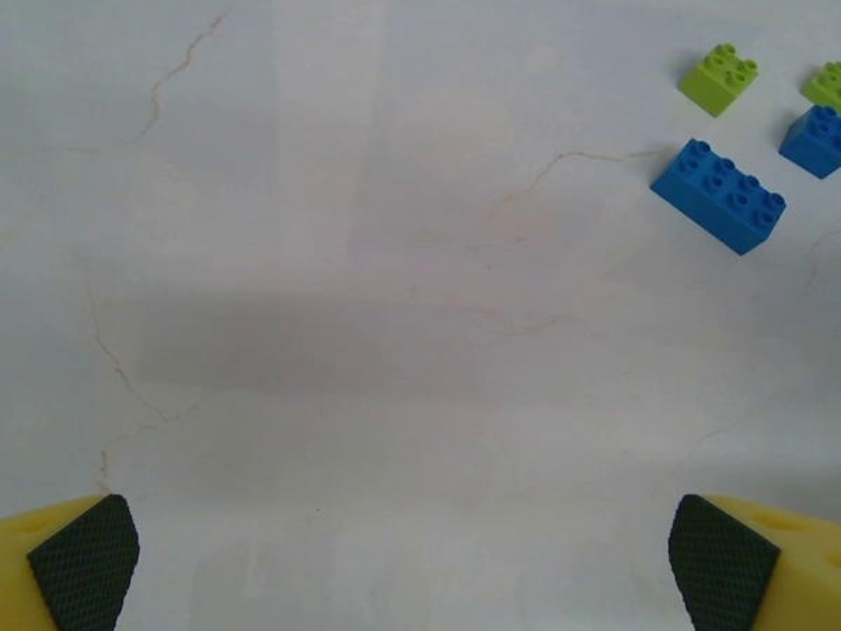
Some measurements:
1. Suppose the image is rotated 180 degrees. Which of the blue brick located at (702,184) or the lime green brick located at (721,76) would end up nearer the bottom edge?
the lime green brick
2. If you covered the half of the photo that does show the lime green brick located at (721,76), which half would stay visible, left or right?
left
3. If this photo were printed across a two-page spread, which page would the lime green brick located at (721,76) be on, left or right?
right
4. If the blue brick located at (702,184) were moved to the opposite side of the gripper, would it then be to the left of the gripper from the camera's view?
yes
